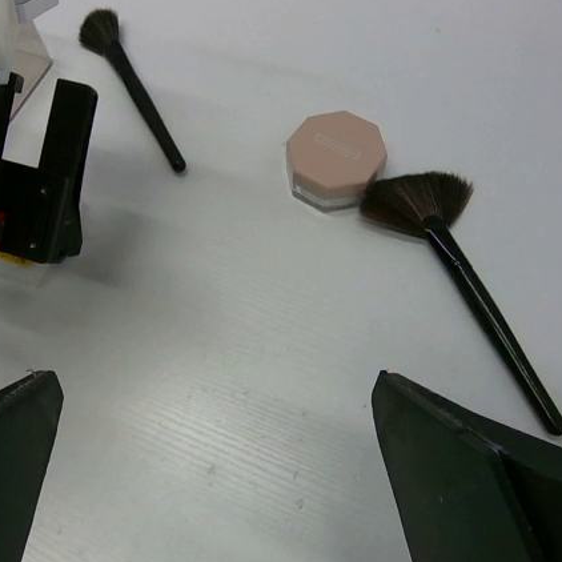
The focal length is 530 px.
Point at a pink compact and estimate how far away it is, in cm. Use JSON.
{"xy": [337, 155], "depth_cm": 34.8}
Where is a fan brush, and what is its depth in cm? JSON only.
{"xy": [470, 285], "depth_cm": 31.8}
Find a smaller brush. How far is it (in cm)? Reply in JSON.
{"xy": [140, 95], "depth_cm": 41.6}
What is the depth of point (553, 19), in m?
0.408
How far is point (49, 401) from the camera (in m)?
0.143
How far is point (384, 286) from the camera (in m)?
0.336
